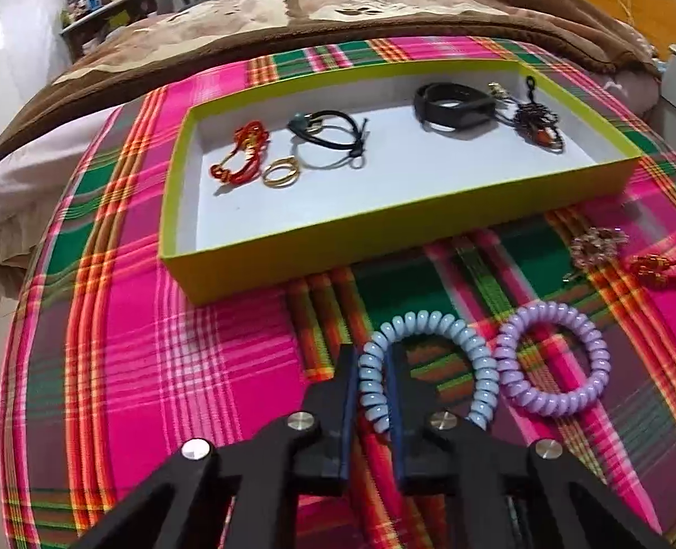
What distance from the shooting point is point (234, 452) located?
0.073 meters

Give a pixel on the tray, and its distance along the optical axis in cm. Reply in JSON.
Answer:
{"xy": [403, 222], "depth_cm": 13.8}

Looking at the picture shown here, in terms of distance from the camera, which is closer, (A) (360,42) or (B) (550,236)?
(B) (550,236)

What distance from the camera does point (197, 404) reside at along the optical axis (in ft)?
0.403

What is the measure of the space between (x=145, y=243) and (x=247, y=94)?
124 mm

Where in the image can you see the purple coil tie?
(591, 360)

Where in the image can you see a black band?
(451, 111)

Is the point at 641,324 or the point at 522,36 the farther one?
the point at 522,36

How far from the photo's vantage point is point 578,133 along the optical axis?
0.197 metres

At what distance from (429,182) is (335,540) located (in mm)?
177

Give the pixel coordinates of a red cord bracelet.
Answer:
(242, 150)

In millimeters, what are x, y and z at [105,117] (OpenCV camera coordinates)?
(-368, -236, 399)

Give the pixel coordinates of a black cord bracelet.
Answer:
(327, 136)

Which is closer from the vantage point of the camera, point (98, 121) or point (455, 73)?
point (455, 73)

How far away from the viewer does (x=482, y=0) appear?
0.884 m

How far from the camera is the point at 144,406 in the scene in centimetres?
12.2

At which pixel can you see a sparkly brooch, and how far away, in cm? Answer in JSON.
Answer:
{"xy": [594, 245], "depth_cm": 14.0}

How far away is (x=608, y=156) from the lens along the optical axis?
175 mm

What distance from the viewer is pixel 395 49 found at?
12.69 inches

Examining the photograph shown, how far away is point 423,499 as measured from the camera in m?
0.096

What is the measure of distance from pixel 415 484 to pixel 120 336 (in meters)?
0.147

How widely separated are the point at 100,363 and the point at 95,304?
0.037 meters

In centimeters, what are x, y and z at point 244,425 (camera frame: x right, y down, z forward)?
(-3.6, 5.7, 11.7)
